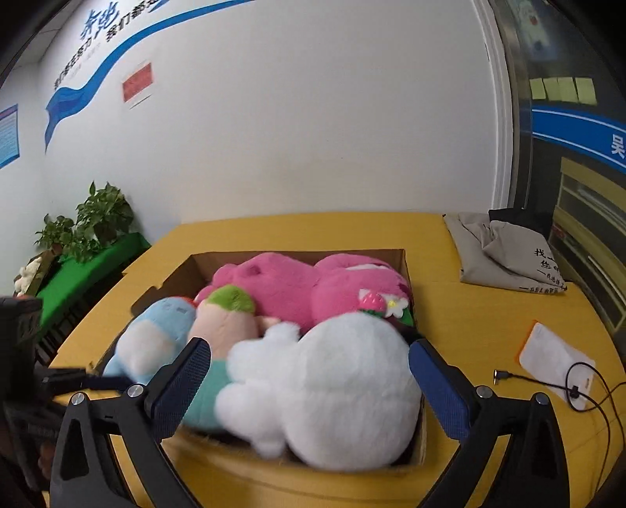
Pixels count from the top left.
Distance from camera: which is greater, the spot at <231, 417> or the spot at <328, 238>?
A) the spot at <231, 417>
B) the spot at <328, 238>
B)
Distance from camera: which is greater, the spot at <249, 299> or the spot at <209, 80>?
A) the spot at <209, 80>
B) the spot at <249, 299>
A)
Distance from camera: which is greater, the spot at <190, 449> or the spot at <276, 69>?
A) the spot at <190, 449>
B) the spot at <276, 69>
B)
